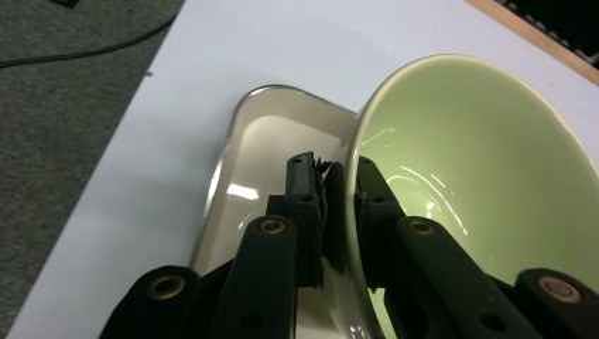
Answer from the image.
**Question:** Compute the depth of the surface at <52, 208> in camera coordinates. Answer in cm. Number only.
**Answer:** 63.6

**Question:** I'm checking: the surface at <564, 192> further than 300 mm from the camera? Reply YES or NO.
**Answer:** NO

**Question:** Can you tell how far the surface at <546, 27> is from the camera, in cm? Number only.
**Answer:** 205.4

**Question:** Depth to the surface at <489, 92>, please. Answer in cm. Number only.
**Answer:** 13.7

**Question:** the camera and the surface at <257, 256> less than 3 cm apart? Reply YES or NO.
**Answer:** NO

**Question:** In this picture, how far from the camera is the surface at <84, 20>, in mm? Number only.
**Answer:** 800

